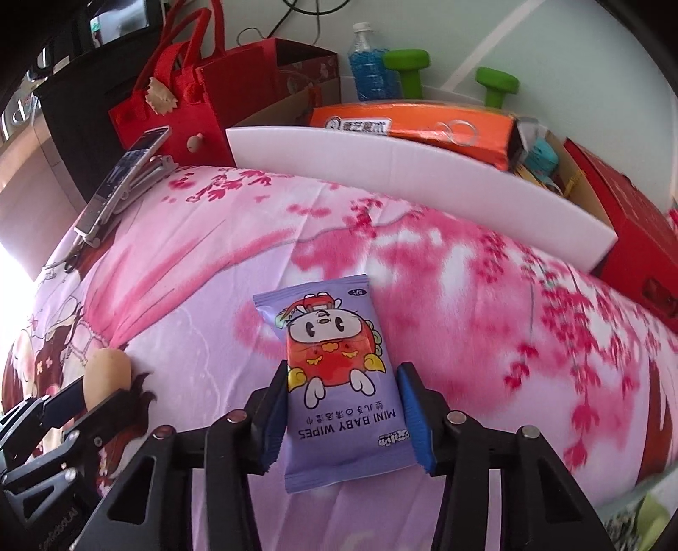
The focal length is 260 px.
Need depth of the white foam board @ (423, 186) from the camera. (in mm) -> 192 millimeters
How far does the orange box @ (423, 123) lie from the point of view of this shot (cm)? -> 17.5 centimeters
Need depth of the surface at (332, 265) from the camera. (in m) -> 0.154 meters
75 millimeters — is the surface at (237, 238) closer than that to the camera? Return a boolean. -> false
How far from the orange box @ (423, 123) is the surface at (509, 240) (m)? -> 0.119 meters
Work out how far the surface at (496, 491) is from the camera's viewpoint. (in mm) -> 84 millimeters
